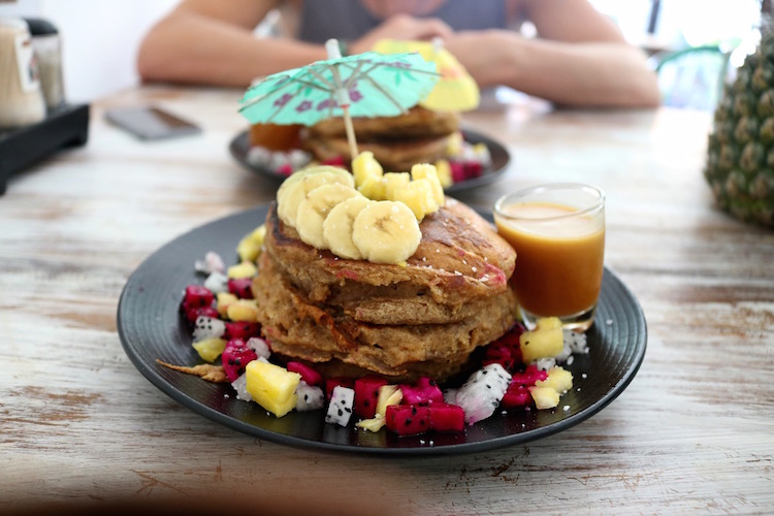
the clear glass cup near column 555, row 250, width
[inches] 2 inches.
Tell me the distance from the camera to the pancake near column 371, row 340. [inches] 20 inches.
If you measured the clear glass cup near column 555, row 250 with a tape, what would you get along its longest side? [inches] 3 inches.
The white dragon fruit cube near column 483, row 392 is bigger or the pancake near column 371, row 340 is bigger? The pancake.
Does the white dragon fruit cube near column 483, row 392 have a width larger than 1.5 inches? No.
